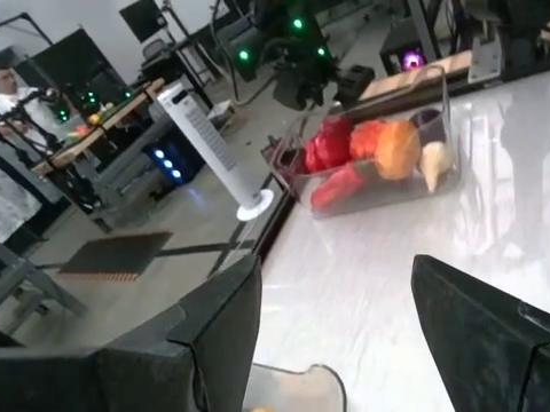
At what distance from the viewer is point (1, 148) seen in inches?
165.47

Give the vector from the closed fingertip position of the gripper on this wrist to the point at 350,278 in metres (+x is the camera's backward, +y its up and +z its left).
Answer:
(-0.346, -0.070, -0.075)

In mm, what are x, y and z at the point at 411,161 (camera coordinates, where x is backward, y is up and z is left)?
(-467, 57, -177)

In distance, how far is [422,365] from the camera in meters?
0.325

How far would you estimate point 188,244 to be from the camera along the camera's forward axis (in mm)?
2847

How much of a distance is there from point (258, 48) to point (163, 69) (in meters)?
4.173

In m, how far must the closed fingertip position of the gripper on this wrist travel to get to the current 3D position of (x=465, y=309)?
0.041

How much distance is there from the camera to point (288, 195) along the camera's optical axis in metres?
0.664

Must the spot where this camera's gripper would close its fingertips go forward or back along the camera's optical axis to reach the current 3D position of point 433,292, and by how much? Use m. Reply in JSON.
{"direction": "back", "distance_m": 0.020}

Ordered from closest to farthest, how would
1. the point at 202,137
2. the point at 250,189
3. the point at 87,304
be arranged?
the point at 202,137 → the point at 250,189 → the point at 87,304

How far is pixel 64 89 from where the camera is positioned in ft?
12.668

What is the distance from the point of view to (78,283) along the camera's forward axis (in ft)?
11.246

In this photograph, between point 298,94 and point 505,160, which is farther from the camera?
point 298,94

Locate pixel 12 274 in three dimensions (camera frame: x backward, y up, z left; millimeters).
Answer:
(-2885, -508, 1948)

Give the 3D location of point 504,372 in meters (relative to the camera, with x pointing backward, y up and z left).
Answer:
(-0.062, -0.029, -0.041)

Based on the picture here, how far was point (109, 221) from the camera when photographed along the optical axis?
163.77 inches

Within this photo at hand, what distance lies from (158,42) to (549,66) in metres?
4.550

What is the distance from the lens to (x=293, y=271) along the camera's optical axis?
0.521 meters

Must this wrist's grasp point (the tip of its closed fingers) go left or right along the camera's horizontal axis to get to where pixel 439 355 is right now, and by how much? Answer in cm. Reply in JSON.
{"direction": "right", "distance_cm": 2.1}

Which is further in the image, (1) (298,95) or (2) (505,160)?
(1) (298,95)

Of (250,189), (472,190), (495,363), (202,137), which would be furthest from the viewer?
(250,189)

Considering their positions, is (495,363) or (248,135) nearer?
(495,363)

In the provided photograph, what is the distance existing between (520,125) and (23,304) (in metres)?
3.703

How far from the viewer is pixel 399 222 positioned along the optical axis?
480mm

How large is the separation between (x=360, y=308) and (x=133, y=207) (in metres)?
3.843

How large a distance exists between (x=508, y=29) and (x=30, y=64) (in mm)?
4453

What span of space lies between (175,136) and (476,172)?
3640 mm
